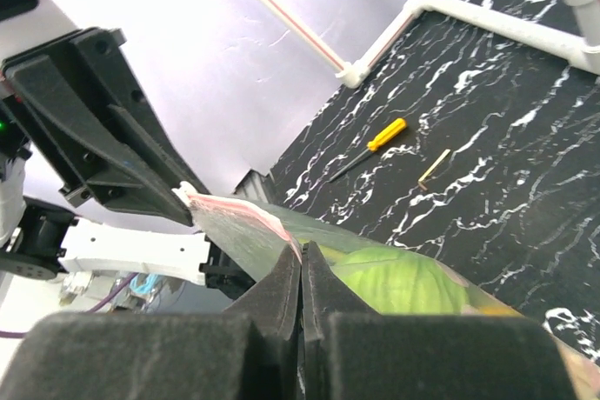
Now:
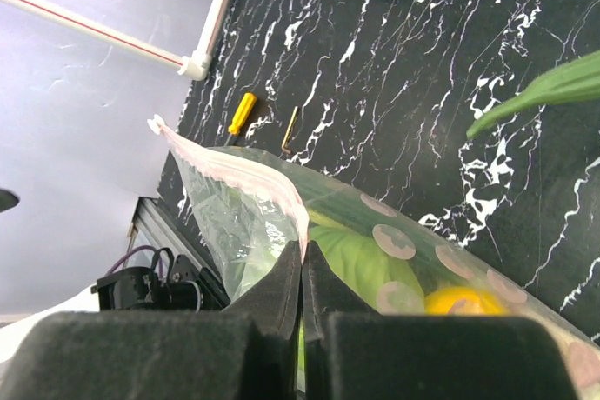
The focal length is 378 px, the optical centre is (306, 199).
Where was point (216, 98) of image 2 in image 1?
[362, 110]
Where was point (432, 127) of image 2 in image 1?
[599, 226]
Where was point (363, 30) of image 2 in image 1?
[549, 104]
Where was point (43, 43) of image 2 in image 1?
[235, 12]
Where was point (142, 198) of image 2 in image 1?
[252, 171]
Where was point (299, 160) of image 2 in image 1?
[433, 200]
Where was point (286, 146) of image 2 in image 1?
[423, 182]
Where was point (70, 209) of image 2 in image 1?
[193, 158]
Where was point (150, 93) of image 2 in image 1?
[299, 83]
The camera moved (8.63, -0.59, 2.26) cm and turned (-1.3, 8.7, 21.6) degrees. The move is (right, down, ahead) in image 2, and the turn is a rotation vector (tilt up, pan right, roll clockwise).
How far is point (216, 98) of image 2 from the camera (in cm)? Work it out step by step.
In image 1: (362, 110)
Lens distortion: small
Without the rotation = (362, 110) rotated by (1.3, -8.7, -21.6) degrees = (267, 98)
Shift in x = 267 - 216 = 51 px
Pixels from centre = 267 - 306 = -39 px
Depth = (focal length * move right - pixels from centre * move ahead) / shift = (378 * 8.63 - (-39) * 2.26) / 51 = (3262.14 - (-88.14)) / 51 = 3350.28 / 51 = 65.7 cm
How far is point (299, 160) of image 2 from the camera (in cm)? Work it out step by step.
In image 1: (433, 200)
Lens distortion: small
Without the rotation = (433, 200) rotated by (1.3, -8.7, -21.6) degrees = (363, 157)
Shift in x = 363 - 299 = 64 px
Pixels from centre = 363 - 306 = 57 px
Depth = (focal length * move right - pixels from centre * move ahead) / shift = (378 * 8.63 - 57 * 2.26) / 64 = (3262.14 - 128.82) / 64 = 3133.32 / 64 = 49.0 cm
